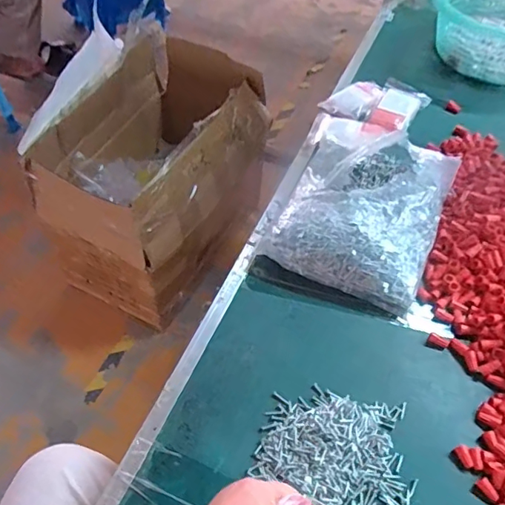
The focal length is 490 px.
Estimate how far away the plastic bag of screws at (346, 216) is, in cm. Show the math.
Opposite edges: (404, 131), (338, 291)
Physical size ≈ 23.3 cm
Size in pixels = sqrt((404 - 338)^2 + (291 - 131)^2) = 173 px
Depth = focal length * physical size / size in pixels = 490 * 23.3 / 173 = 66.0 cm
